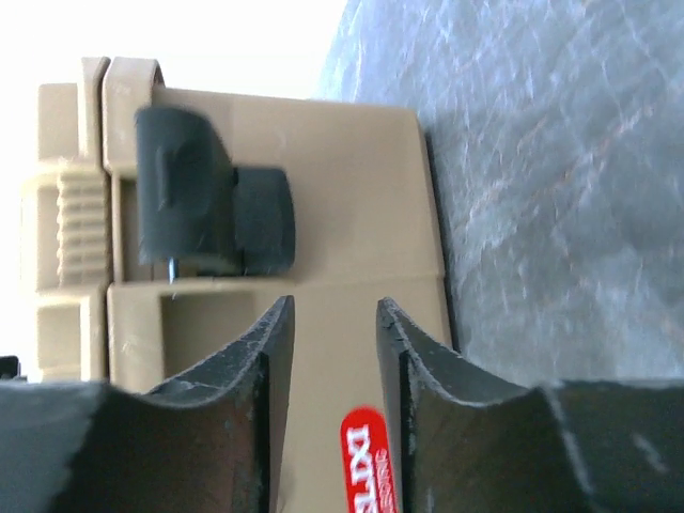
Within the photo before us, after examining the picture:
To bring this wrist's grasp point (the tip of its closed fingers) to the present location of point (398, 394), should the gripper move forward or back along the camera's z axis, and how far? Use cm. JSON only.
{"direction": "back", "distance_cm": 4.9}

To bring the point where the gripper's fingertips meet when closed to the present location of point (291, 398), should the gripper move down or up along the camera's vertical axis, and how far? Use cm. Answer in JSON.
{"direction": "down", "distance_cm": 5.0}

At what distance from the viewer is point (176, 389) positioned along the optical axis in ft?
0.239

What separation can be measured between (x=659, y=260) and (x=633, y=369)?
38 millimetres

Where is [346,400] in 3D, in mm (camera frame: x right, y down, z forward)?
(3, 71, 208)

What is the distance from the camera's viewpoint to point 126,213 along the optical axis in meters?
0.186

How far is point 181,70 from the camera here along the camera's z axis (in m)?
0.578

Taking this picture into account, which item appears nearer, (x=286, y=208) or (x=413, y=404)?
(x=413, y=404)

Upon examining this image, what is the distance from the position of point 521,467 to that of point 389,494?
19.2 centimetres

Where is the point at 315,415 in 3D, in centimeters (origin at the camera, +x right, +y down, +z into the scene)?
(-1.2, 7.7, 20.4)

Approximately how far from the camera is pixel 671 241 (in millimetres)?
123

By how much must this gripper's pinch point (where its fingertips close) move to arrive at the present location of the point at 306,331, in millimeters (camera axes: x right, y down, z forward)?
(-15, 19, 59)

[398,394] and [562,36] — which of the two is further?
[562,36]

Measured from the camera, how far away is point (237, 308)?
19.5 cm

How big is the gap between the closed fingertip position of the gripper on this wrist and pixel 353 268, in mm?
73

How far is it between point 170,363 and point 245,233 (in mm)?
64

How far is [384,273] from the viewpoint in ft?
0.743

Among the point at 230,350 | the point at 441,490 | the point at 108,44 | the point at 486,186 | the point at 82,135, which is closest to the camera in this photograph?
the point at 441,490

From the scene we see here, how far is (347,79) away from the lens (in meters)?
0.417

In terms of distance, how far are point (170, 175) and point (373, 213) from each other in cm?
12.3

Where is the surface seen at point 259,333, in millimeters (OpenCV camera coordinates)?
(-21, 20, 109)

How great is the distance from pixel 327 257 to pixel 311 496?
0.116 m

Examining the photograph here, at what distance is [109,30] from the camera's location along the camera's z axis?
47.9 cm

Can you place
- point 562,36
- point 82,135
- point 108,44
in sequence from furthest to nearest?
point 108,44 > point 82,135 > point 562,36

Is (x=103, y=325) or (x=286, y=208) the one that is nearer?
(x=103, y=325)

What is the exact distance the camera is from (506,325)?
20.0cm

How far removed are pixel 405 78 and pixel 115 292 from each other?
0.228 m
